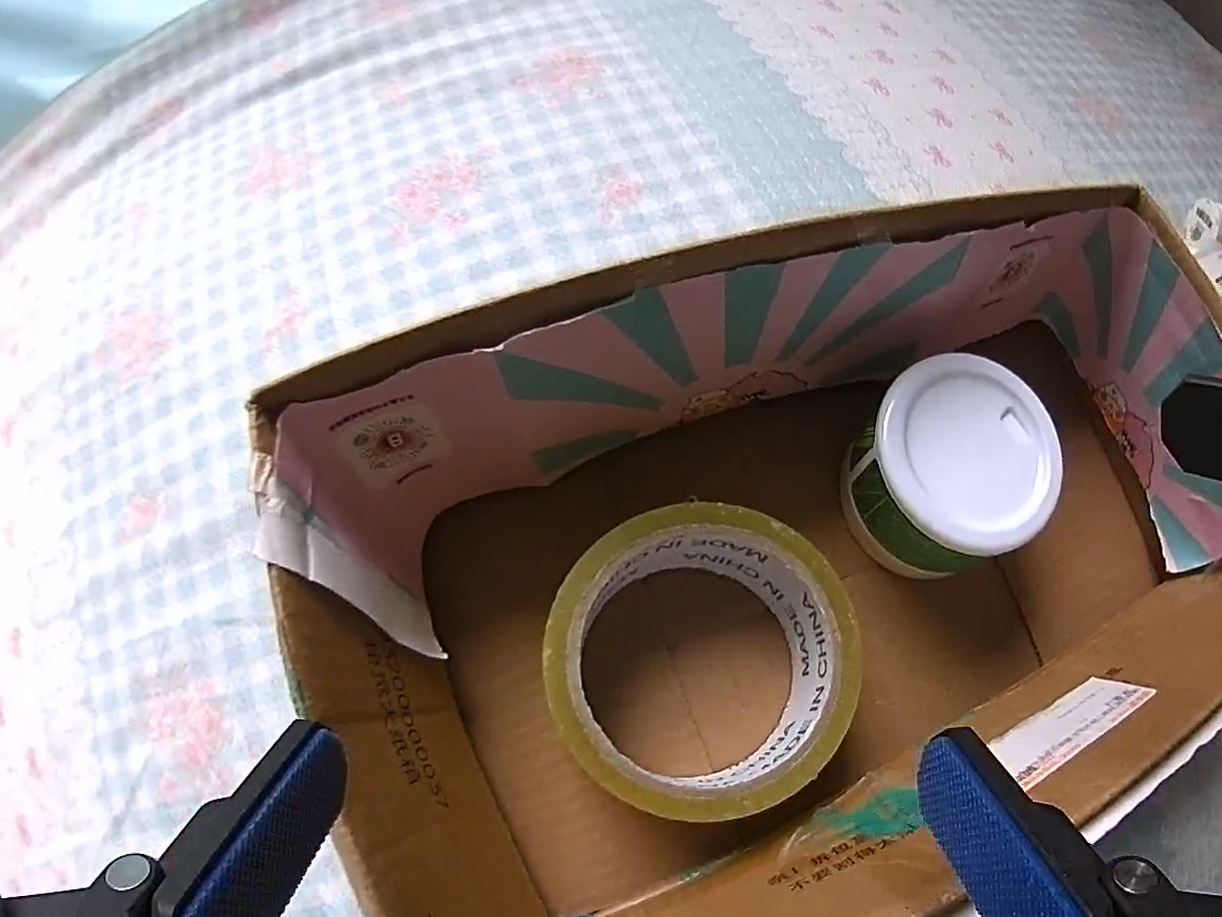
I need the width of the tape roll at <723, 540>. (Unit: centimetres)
Approximately 8.9 centimetres.
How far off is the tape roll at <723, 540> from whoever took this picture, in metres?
Estimated at 0.206 metres.
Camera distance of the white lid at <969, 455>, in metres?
Roughly 0.197 metres from the viewpoint.
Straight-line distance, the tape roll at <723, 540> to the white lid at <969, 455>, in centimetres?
Around 8.4 centimetres, point to point.
